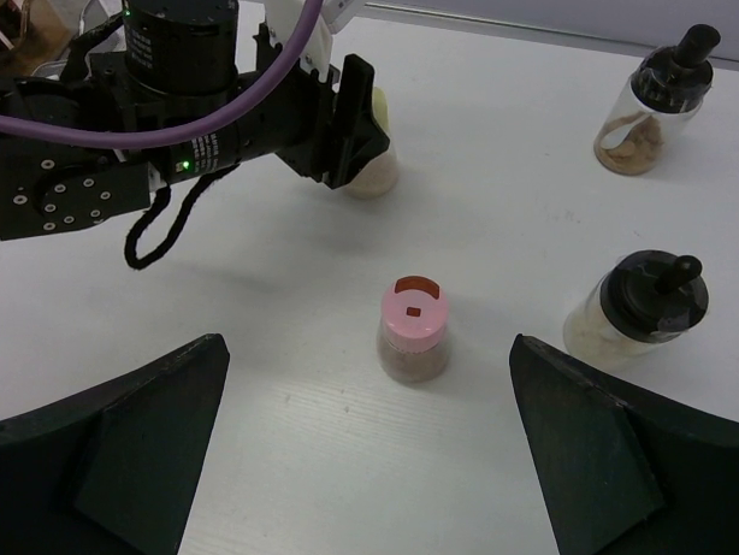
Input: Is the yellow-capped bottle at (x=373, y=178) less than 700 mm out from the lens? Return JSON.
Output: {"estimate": true}
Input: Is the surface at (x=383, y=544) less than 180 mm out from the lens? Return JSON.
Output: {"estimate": false}
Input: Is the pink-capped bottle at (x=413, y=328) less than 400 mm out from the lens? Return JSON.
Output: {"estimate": true}
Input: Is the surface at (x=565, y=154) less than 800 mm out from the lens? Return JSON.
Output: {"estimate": true}
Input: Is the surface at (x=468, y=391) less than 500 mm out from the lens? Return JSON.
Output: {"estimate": true}
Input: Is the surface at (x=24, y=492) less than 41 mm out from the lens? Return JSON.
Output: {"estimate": false}
